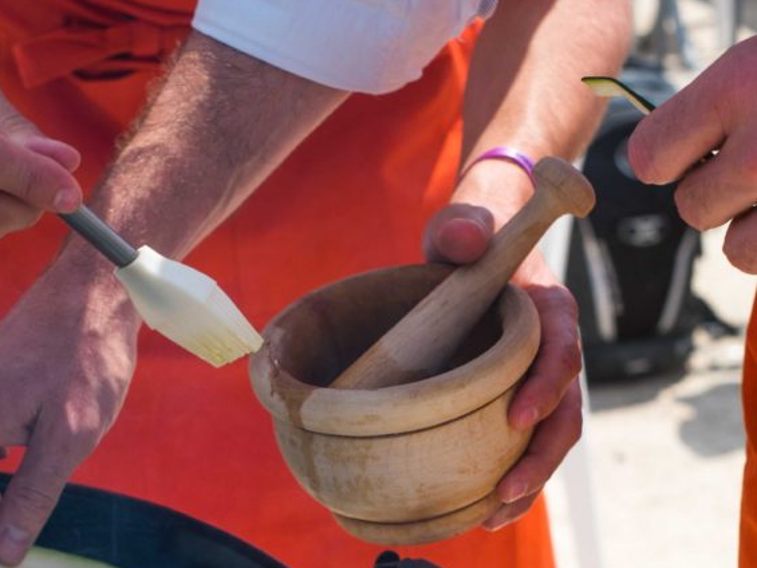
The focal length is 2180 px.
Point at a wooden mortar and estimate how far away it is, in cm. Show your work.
Location: (397, 426)
Edges: (269, 324), (501, 476)
Size in pixels = sqrt((501 - 269)^2 + (476 - 324)^2) = 277 px
Real size ≈ 13.7 cm
Distance from the camera = focal length * real size / size in pixels = 2180 * 13.7 / 277 = 107.8 cm
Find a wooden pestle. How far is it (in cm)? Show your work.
Location: (468, 288)
Edges: (369, 387), (580, 173)
Size in pixels = sqrt((580 - 369)^2 + (387 - 173)^2) = 301 px
Real size ≈ 15.4 cm
Distance from the camera = focal length * real size / size in pixels = 2180 * 15.4 / 301 = 111.5 cm
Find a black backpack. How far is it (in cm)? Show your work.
Location: (633, 259)
Edges: (625, 68), (641, 374)
Size in pixels = sqrt((641 - 625)^2 + (374 - 68)^2) = 306 px
Real size ≈ 37.5 cm
Distance from the camera = focal length * real size / size in pixels = 2180 * 37.5 / 306 = 267.2 cm
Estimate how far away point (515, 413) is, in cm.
108.1
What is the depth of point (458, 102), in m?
1.417
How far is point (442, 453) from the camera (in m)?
1.063
